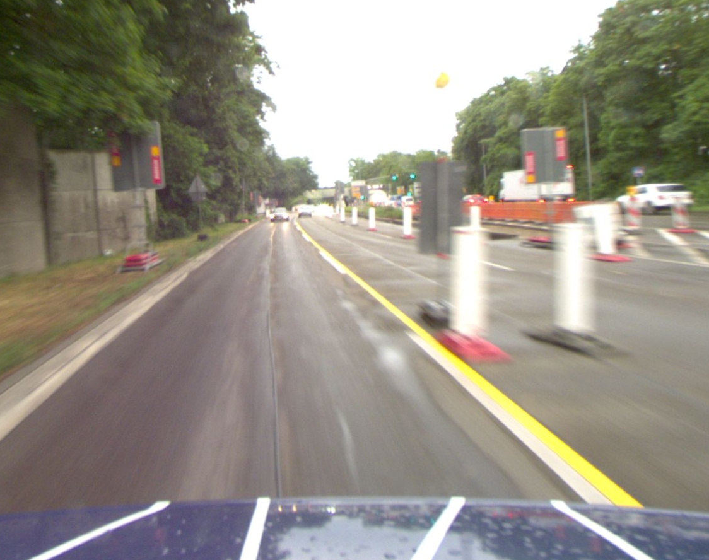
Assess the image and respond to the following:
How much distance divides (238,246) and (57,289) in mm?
12281

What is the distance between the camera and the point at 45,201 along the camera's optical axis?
15.2 m

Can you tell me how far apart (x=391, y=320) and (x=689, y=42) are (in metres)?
44.5

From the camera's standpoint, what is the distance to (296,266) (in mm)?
15547

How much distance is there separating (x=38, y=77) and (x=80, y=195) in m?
11.6

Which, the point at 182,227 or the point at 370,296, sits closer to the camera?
the point at 370,296

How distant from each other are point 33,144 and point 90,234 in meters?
7.35

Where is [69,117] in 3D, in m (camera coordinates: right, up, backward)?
(-5.07, 2.81, -9.15)

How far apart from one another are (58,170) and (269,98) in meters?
34.2

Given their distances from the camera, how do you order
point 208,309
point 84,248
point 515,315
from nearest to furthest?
point 515,315 < point 208,309 < point 84,248

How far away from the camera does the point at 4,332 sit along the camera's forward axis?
22.0 ft

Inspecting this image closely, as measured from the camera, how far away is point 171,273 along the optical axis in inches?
520

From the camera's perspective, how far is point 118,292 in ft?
32.5

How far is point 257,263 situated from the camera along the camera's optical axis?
16326mm

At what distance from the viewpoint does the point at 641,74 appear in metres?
44.7

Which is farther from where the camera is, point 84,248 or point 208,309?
point 84,248

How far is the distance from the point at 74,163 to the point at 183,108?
74.7ft

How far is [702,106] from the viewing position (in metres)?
37.2

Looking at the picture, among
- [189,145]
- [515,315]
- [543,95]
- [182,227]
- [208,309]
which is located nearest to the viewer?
[515,315]

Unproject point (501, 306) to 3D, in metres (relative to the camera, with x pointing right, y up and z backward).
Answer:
(2.12, -0.36, -9.47)

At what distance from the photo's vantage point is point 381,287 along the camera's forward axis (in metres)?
11.6

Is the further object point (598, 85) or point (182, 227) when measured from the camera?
point (598, 85)

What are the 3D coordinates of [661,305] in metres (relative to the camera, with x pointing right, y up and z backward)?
(4.36, -0.31, -9.44)
